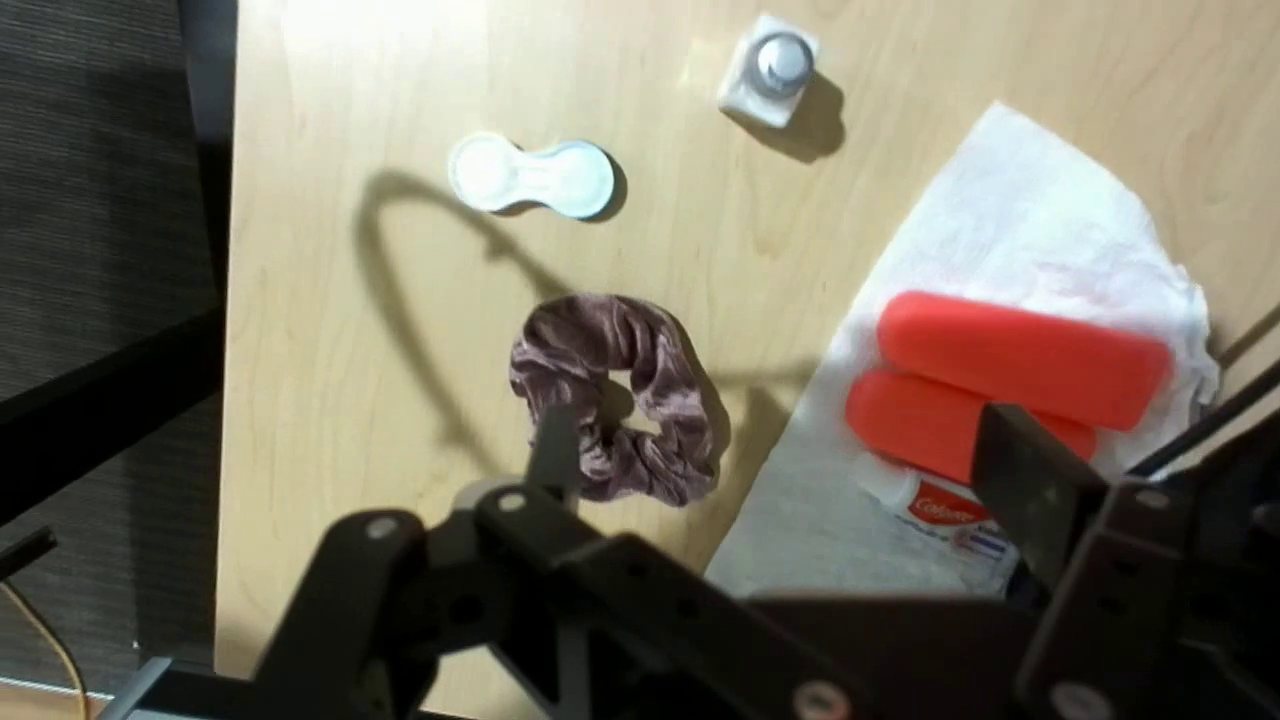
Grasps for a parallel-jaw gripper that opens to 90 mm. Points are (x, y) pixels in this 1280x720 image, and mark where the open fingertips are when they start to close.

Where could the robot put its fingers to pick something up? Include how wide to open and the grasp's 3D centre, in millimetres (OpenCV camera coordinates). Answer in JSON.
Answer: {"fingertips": [[533, 111], [533, 233]], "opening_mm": 49, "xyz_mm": [-46, -78, 303]}

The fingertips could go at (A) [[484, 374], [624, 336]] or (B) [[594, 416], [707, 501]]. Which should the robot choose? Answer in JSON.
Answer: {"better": "B", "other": "slips"}

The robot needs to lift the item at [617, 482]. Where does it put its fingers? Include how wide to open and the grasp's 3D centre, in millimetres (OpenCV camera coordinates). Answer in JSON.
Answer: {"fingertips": [[513, 407], [714, 385]], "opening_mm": 90, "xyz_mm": [-14, 15, 326]}

